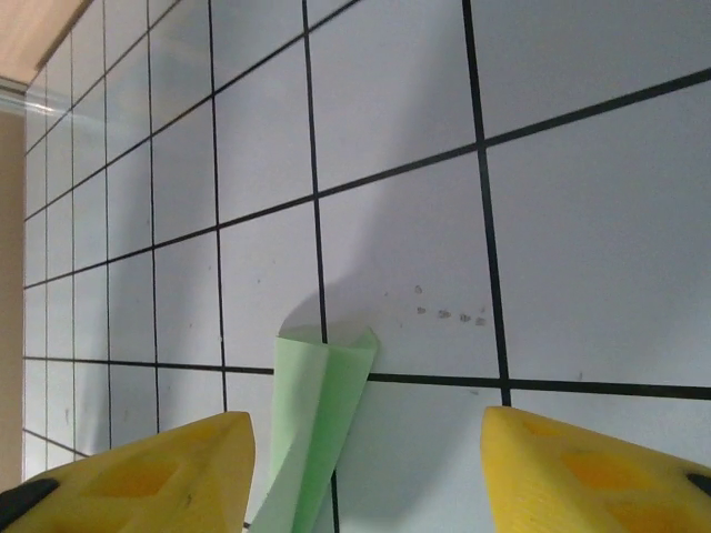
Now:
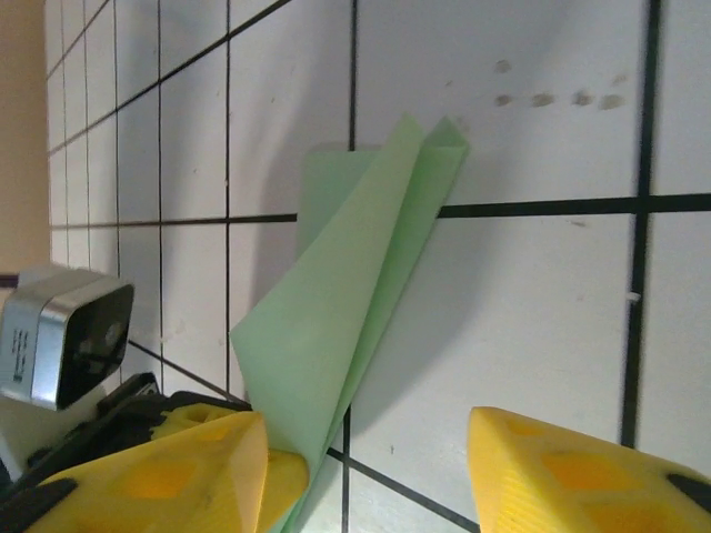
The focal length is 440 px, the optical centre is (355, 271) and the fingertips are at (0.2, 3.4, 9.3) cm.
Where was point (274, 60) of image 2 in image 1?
[259, 252]
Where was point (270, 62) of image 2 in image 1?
[255, 253]
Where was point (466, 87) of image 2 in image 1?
[397, 298]
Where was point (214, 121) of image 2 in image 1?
[207, 288]
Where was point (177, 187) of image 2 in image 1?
[173, 336]
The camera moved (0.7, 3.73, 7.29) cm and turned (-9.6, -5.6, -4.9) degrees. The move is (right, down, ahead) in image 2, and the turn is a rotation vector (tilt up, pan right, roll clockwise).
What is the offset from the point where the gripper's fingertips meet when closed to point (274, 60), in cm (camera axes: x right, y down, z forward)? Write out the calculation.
Match in image 1: (259, 252)
Lens distortion: small
With the camera's turn undone = (259, 252) rotated by (9.6, 5.6, 4.9) degrees = (307, 171)
Shift in y = 171 - 60 = 111 px
Pixels from centre = 171 - 271 = -100 px
Depth = (focal length · move down - pixels from centre · move ahead) / shift = (440 · 3.73 - (-100) · 7.29) / 111 = (1641.2 - (-729)) / 111 = 2370.2 / 111 = 21.4 cm
Right of the camera = (x - centre x) · depth / focal length = (274 - 355) · 21.4 / 440 = -3.9 cm
Down from the camera = (y - centre y) · depth / focal length = (60 - 271) · 21.4 / 440 = -10.3 cm
Offset = (right, down, depth) - fingertips = (-3.9, -10.3, 21.4) - (0.2, 3.4, 9.3) = (-4.1, -13.7, 12.1) cm
Between the fingers? no
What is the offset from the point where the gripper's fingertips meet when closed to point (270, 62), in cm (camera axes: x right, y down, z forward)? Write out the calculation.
Match in image 1: (255, 253)
Lens distortion: small
With the camera's turn undone = (255, 253) rotated by (9.6, 5.6, 4.9) degrees = (303, 172)
Shift in y = 172 - 62 = 110 px
Pixels from centre = 172 - 271 = -99 px
Depth = (focal length · move down - pixels from centre · move ahead) / shift = (440 · 3.73 - (-99) · 7.29) / 110 = (1641.2 - (-721.71)) / 110 = 2362.91 / 110 = 21.5 cm
Right of the camera = (x - centre x) · depth / focal length = (270 - 355) · 21.5 / 440 = -4.2 cm
Down from the camera = (y - centre y) · depth / focal length = (62 - 271) · 21.5 / 440 = -10.2 cm
Offset = (right, down, depth) - fingertips = (-4.2, -10.2, 21.5) - (0.2, 3.4, 9.3) = (-4.4, -13.6, 12.2) cm
Between the fingers? no
